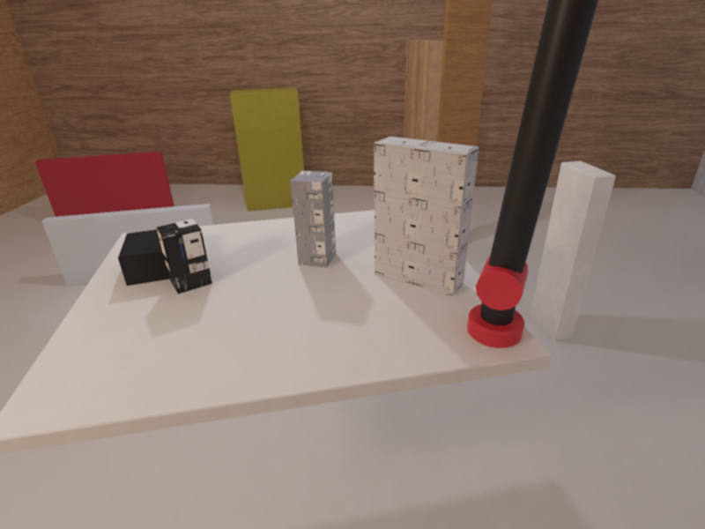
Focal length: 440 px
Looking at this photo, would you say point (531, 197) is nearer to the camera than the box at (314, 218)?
yes
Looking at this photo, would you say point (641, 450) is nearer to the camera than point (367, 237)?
no
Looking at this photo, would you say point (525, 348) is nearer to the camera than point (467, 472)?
yes
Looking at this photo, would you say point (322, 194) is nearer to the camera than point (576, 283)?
yes
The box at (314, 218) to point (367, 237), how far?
230mm
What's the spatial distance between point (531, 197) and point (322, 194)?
439mm
